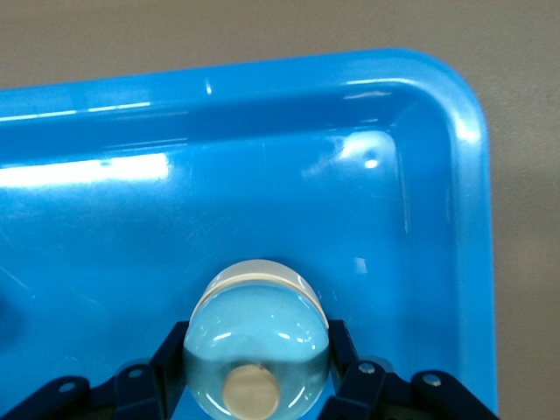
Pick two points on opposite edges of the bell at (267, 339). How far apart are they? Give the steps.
True size ≈ 5.5 cm
Edge pixels: (184, 339), (328, 339)
Size in pixels = 328 - 184 = 144 px
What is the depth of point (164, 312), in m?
0.17
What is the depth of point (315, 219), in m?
0.16
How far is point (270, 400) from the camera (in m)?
0.11
